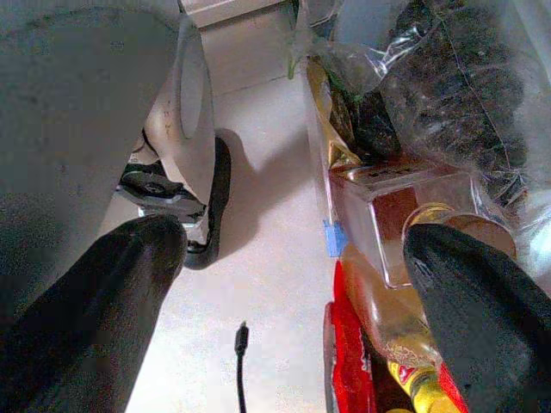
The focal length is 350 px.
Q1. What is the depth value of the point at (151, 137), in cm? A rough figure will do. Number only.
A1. 21

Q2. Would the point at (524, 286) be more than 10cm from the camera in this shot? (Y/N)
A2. N

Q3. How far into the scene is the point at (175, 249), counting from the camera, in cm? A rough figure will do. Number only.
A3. 10

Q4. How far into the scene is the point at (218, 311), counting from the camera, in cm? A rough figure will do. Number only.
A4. 59

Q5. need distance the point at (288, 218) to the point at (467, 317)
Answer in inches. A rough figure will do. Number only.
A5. 20

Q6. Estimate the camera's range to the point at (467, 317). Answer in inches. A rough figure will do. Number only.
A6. 3

